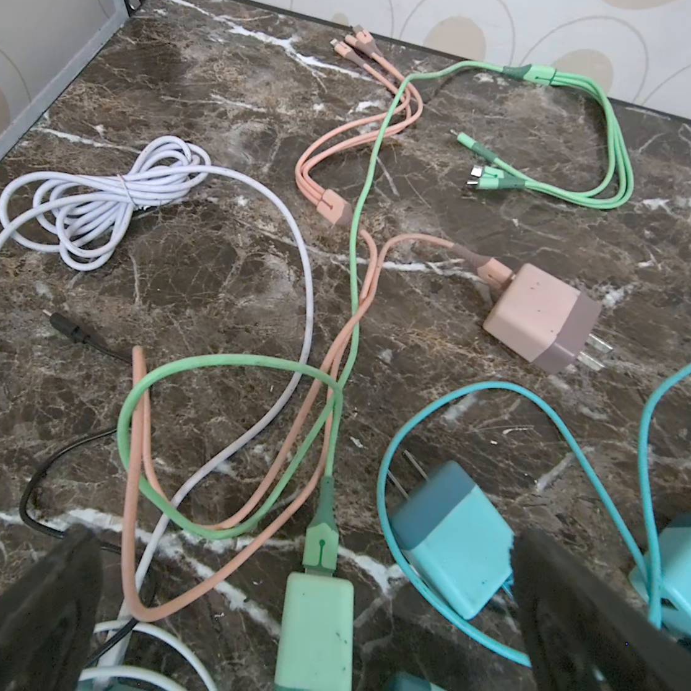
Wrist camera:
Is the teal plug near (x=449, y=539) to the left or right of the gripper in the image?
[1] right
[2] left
[1] right
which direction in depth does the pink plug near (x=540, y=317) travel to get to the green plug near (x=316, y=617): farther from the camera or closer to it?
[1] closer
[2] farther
[1] closer
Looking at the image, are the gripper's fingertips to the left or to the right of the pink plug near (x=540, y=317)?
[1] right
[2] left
[2] left
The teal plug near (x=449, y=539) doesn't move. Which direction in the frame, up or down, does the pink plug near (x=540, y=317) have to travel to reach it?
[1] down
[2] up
[1] down
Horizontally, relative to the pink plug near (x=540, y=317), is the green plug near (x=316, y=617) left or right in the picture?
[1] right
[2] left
[2] left
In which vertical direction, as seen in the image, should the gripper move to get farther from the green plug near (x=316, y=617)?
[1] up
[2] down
[1] up
